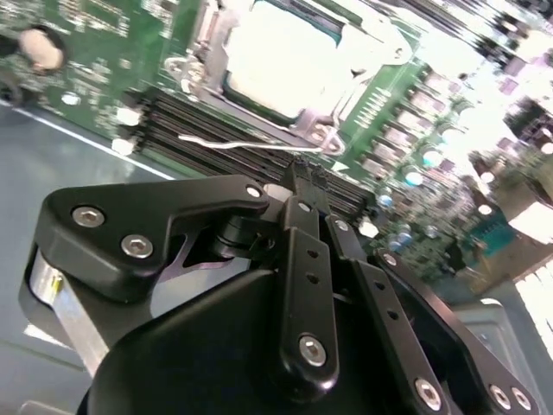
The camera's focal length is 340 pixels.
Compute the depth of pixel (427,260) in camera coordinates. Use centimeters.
Approx. 23.1 cm.
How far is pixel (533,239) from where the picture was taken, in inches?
Approx. 7.1 in.
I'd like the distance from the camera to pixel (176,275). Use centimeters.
Approx. 9.7 cm.
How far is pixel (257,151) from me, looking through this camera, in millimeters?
Approx. 197 mm.
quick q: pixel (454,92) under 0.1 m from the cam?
No.
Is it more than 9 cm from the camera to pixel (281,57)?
Yes.
